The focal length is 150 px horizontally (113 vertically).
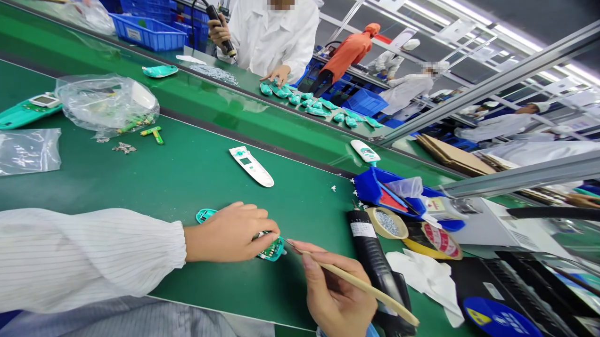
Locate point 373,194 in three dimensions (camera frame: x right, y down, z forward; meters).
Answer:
(0.143, 0.075, 0.407)

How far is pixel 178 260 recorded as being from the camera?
112mm

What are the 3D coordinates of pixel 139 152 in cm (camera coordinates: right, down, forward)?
(-26.7, -3.7, 17.6)

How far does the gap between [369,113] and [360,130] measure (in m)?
2.66

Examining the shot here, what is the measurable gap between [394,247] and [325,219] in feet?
0.56

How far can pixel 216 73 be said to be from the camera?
0.52 meters

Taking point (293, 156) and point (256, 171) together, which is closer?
point (256, 171)

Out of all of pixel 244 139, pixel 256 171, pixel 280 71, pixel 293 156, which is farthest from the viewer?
pixel 280 71

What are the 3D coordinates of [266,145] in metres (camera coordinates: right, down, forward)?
(-0.081, -0.076, 0.373)

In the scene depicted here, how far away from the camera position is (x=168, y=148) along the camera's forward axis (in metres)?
0.21

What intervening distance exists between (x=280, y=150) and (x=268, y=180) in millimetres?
134

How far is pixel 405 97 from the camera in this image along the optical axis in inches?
137.76

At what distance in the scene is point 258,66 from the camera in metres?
0.80

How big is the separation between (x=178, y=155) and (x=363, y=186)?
0.43m

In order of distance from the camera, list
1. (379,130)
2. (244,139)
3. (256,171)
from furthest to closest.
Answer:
(379,130)
(244,139)
(256,171)

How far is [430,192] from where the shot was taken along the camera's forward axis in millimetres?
536

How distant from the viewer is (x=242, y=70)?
2.517 feet

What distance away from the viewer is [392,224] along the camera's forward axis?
43.2 centimetres

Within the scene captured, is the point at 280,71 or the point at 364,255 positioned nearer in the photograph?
the point at 364,255

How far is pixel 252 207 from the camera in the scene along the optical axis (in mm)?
212

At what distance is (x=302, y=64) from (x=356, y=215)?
0.95 metres

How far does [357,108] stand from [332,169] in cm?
318.1

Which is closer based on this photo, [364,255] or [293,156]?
[364,255]
